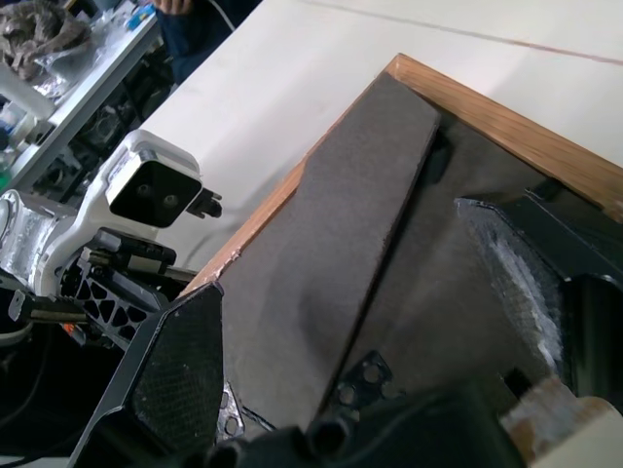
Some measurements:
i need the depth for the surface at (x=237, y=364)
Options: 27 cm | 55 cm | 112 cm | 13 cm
13 cm
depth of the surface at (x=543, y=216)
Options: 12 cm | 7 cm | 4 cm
7 cm
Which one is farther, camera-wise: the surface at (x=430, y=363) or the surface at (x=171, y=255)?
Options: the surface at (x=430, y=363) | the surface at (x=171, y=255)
the surface at (x=171, y=255)
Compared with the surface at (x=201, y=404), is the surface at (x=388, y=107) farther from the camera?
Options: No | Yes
Yes
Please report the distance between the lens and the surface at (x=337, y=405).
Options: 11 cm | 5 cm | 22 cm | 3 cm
11 cm
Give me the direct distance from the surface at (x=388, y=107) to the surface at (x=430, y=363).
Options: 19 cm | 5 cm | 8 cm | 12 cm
8 cm
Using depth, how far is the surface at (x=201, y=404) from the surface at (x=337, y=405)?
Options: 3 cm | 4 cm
4 cm
